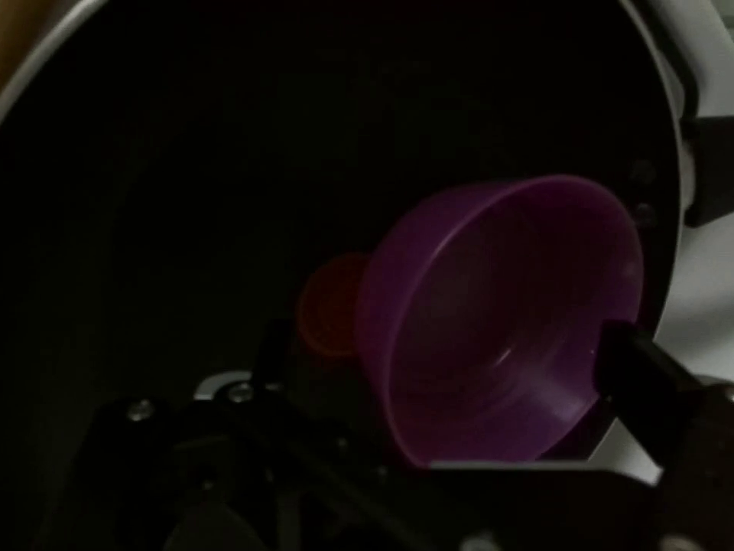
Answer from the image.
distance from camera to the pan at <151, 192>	17.4 centimetres.
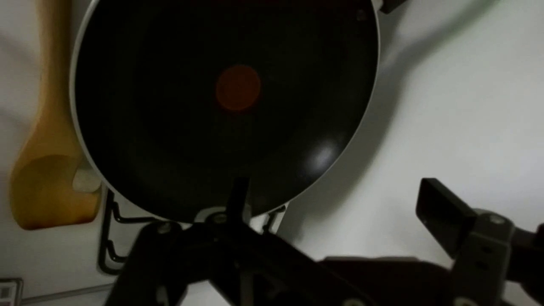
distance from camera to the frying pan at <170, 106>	27.4 centimetres.
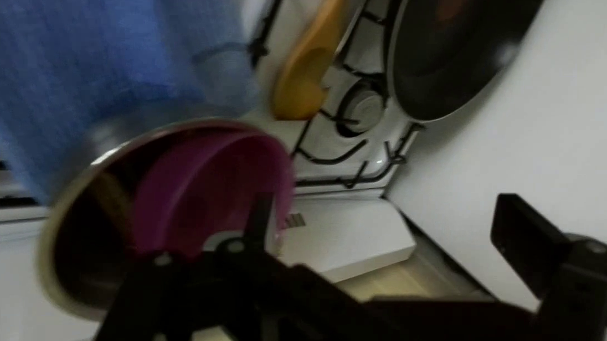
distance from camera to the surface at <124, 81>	27.6 centimetres.
